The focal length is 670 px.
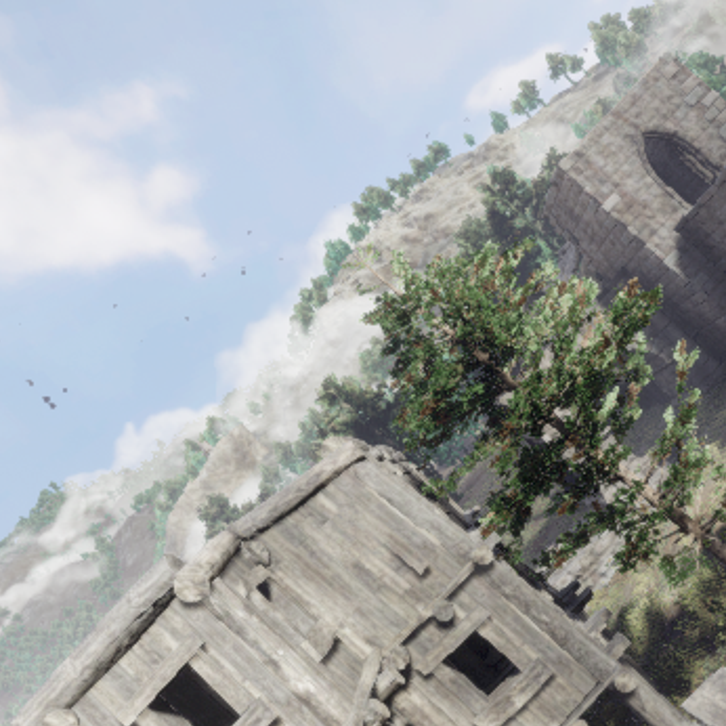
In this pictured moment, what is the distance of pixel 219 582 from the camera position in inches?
335

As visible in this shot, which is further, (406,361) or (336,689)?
(406,361)

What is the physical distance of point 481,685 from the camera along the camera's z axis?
13953 millimetres

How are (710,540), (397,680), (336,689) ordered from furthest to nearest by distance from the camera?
1. (710,540)
2. (397,680)
3. (336,689)

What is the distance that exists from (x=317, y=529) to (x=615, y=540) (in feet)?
50.5

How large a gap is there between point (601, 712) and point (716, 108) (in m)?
20.7

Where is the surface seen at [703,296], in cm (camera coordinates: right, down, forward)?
(1196, -232, 2226)

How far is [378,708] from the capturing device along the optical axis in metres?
7.64

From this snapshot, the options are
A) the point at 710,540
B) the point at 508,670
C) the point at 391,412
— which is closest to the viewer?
the point at 710,540

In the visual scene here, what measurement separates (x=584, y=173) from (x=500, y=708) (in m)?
19.4

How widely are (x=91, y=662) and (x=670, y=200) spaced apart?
22.5 m

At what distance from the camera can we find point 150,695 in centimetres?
815

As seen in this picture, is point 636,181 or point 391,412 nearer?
point 636,181

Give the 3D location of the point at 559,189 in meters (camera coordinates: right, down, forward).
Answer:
(7.48, -6.44, 25.09)

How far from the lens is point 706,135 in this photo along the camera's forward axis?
23.3 metres

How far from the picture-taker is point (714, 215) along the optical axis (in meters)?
20.4

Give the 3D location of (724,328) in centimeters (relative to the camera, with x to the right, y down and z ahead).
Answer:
(1307, -126, 2271)

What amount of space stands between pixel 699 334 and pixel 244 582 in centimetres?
2177

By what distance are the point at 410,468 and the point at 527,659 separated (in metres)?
7.01

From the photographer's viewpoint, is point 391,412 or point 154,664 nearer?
point 154,664

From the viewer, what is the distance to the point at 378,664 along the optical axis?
9316 millimetres

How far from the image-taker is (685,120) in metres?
23.5

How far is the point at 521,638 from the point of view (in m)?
9.76
